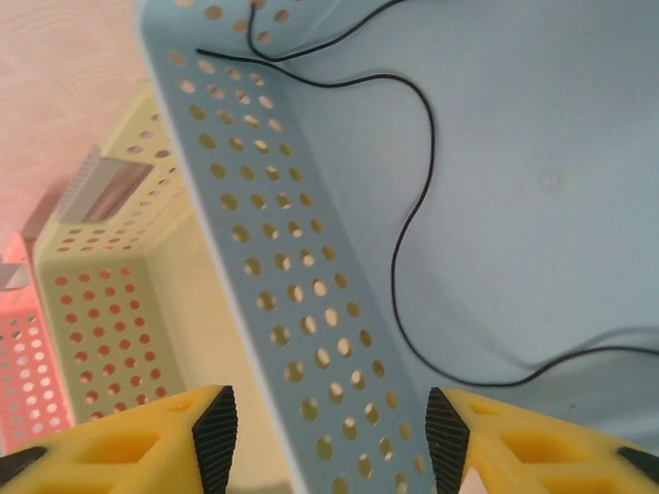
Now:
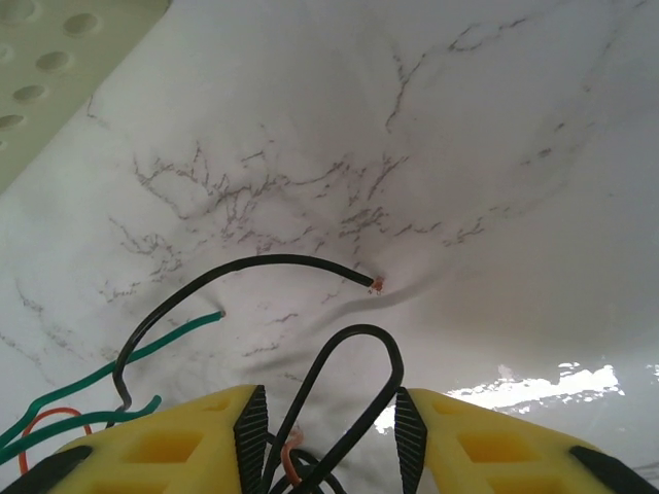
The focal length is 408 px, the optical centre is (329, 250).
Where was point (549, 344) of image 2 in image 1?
out of view
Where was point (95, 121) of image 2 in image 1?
out of view
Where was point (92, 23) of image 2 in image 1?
out of view
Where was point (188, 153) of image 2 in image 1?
out of view
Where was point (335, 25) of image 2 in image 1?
out of view
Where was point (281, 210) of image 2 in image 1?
out of view
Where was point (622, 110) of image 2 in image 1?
out of view
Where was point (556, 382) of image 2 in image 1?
out of view
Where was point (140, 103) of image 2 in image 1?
out of view
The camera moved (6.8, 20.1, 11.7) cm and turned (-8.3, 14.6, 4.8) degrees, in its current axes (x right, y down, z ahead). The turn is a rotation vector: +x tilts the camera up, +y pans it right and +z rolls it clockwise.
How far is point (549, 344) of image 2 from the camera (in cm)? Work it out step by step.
Match in image 1: out of view, so can't triangulate
Depth ≈ 9.9 cm
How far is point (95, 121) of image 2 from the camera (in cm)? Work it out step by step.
Match in image 1: out of view, so can't triangulate
Depth ≈ 13.8 cm
